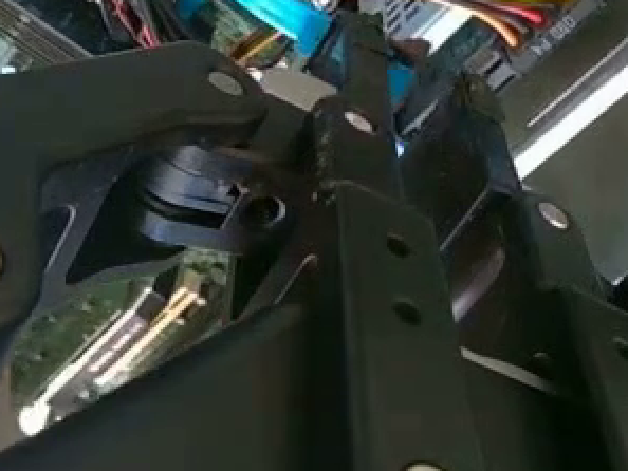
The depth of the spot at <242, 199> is 111 mm.
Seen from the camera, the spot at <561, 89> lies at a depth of 197 mm.
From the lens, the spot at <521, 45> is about 179 mm away.
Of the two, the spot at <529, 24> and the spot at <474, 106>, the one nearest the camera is the spot at <474, 106>.
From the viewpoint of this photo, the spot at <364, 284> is 83 mm away.
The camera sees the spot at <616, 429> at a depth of 80 mm.
